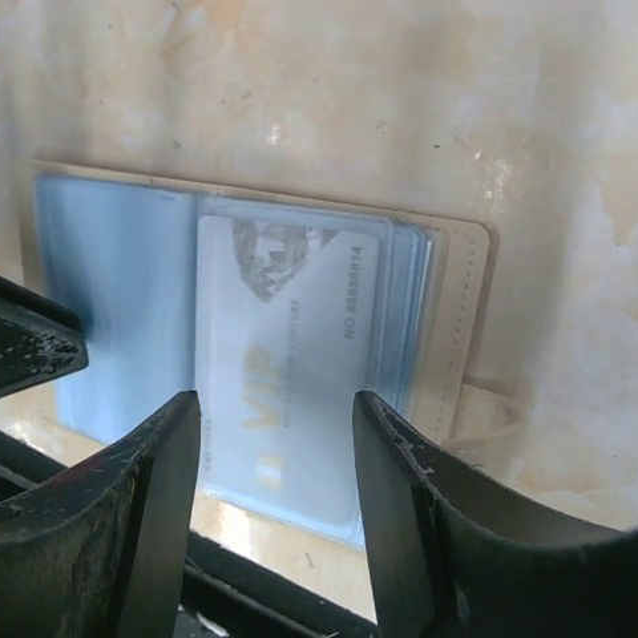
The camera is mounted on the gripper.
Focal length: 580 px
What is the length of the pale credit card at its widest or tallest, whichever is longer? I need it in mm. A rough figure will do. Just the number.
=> 90
